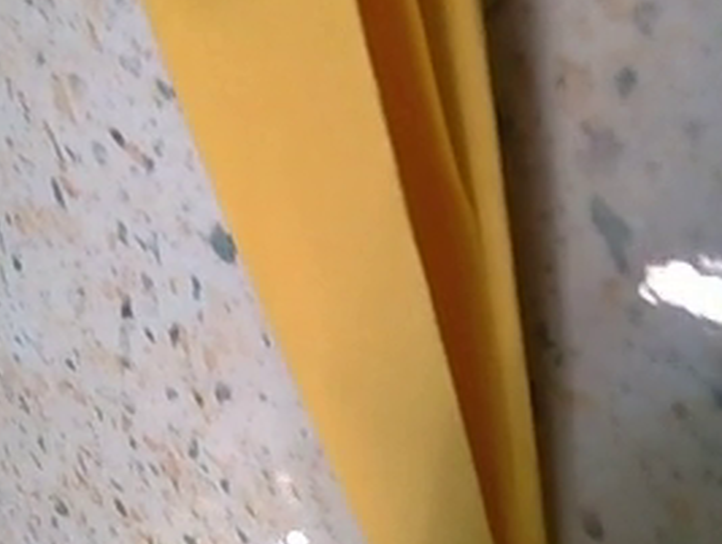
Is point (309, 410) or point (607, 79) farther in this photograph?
point (309, 410)

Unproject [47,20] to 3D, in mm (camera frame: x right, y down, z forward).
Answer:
(-31, -24, 106)

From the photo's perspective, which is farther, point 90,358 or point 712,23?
point 90,358

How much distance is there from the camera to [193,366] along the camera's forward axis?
10.6 centimetres

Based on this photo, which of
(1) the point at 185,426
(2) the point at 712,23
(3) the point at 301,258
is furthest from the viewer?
(1) the point at 185,426

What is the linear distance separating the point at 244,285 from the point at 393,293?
0.024m

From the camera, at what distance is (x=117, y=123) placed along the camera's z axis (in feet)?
0.336

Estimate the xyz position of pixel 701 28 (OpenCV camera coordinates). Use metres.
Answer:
(0.017, -0.012, 0.054)

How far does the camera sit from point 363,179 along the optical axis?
2.86 inches

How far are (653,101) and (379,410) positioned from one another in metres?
0.033

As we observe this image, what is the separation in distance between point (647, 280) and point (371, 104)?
0.021 m

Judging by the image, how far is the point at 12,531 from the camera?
169mm

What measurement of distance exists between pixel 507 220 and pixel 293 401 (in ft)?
0.111

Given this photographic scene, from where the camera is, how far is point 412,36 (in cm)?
6.5

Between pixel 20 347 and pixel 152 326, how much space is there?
39mm

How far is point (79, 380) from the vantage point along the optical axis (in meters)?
0.129

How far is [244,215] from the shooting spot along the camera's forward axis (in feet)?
0.281

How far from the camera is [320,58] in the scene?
72 millimetres

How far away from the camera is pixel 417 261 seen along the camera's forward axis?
0.232 feet

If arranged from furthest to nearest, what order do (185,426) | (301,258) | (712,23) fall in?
1. (185,426)
2. (301,258)
3. (712,23)

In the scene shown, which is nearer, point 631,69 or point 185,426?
point 631,69

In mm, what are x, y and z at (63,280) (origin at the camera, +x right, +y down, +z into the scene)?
(-34, 1, 123)

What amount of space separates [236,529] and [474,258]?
5.5 cm
